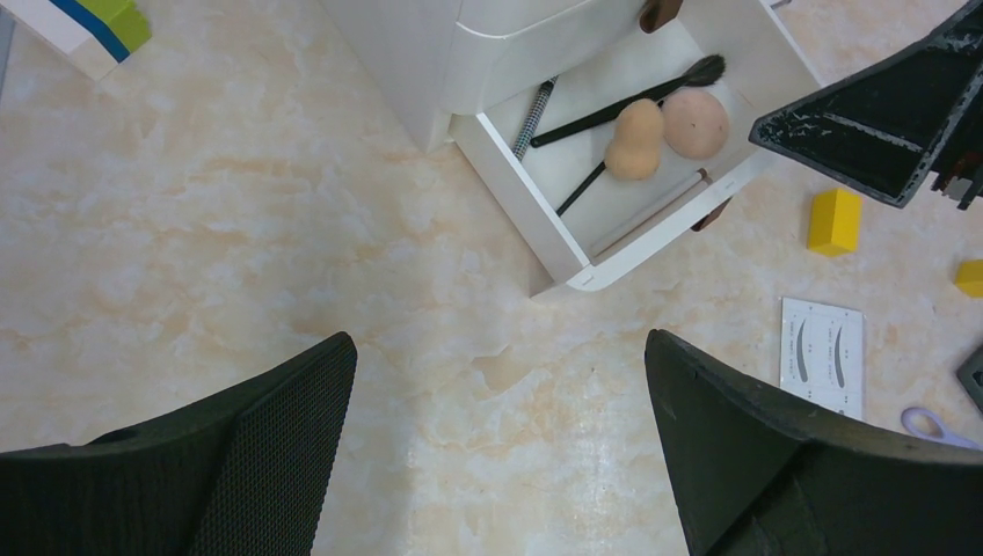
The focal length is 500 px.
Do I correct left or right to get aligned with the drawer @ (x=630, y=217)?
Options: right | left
right
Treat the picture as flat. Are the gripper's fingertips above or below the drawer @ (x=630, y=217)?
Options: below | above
below
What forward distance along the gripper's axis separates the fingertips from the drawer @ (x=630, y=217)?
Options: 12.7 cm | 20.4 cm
20.4 cm
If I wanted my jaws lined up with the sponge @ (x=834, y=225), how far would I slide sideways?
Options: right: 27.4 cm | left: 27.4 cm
right: 27.4 cm
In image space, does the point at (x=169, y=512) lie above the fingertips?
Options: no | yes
no
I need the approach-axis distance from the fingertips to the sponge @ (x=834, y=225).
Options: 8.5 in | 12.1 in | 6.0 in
8.5 in
